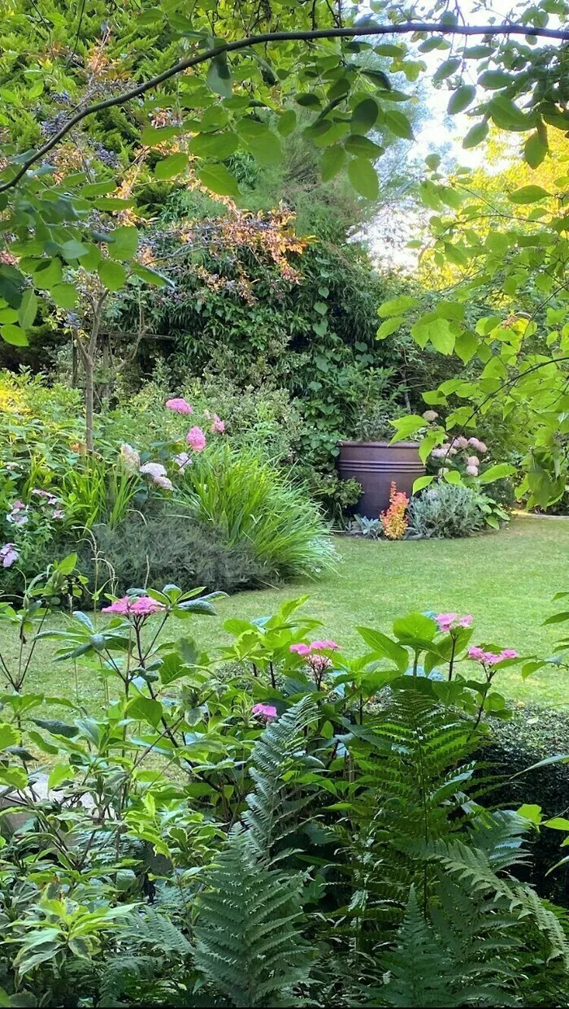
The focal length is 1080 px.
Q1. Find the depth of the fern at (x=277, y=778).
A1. 280.6 cm

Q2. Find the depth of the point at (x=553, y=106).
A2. 284.2 cm

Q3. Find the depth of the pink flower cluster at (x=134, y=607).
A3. 309.5 cm

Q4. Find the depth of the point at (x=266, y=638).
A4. 322.0 cm

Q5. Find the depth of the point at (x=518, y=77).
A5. 286.3 cm

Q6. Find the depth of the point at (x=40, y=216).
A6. 273.5 cm

